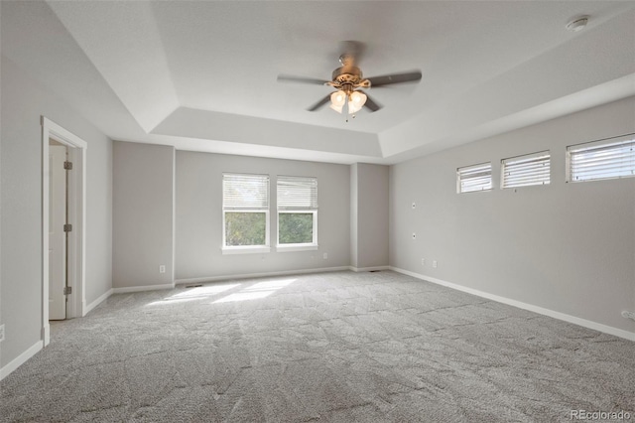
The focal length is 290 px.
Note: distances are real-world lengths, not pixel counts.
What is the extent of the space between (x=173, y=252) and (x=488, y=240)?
5.17m

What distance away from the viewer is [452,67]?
3078 mm

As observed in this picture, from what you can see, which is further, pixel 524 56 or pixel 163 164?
pixel 163 164

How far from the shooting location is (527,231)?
3941 mm

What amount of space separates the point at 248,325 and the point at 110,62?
2889mm

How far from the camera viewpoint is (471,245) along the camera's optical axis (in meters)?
4.74

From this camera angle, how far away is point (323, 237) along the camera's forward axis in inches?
256

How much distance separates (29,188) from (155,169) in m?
2.40

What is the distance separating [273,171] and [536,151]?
14.5ft

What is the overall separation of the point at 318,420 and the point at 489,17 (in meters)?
3.19

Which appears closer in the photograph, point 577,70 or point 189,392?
point 189,392

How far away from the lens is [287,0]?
6.98ft

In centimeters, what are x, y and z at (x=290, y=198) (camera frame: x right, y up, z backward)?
(-59, 29, -622)

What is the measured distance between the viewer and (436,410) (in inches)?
73.7

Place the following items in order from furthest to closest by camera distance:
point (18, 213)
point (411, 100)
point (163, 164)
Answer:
point (163, 164), point (411, 100), point (18, 213)

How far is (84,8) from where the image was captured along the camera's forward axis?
1.88 m

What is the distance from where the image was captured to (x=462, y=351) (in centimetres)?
269

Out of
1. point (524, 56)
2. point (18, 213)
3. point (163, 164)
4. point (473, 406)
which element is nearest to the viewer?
point (473, 406)

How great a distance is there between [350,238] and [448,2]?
16.7 feet

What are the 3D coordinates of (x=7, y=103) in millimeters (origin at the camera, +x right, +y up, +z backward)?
(-2441, 847, -2277)

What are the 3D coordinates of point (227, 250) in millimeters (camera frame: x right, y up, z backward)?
(-1752, -765, -5645)

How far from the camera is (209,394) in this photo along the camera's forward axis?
2025mm

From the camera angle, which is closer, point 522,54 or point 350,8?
point 350,8
